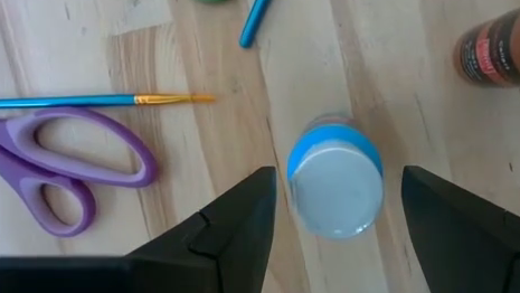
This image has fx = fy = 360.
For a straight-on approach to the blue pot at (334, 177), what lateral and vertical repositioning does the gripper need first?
left 0.3 cm and up 0.4 cm
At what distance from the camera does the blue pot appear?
around 10.3 cm
